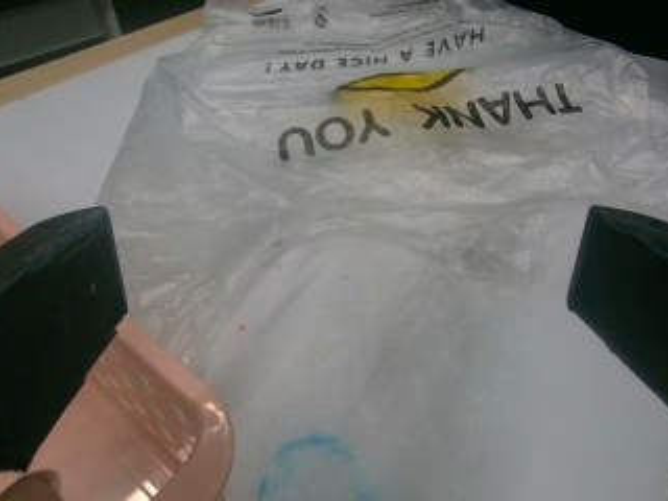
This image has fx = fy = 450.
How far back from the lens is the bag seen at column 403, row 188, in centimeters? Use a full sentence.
The depth at the bag seen at column 403, row 188 is 29.4 cm.

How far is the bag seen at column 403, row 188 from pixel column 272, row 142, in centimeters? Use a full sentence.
The distance separating the bag seen at column 403, row 188 and pixel column 272, row 142 is roughly 10.4 cm.

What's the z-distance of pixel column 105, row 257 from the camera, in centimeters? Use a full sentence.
The camera sees pixel column 105, row 257 at a depth of 7.8 cm.

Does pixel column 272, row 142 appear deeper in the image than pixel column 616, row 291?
yes

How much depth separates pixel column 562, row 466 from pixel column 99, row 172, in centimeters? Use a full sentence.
The depth gap between pixel column 562, row 466 and the farther pixel column 99, row 172 is 12.7 cm.

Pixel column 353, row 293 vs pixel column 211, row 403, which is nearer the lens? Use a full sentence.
Weighing pixel column 353, row 293 against pixel column 211, row 403 for camera distance, the nearer is pixel column 211, row 403.

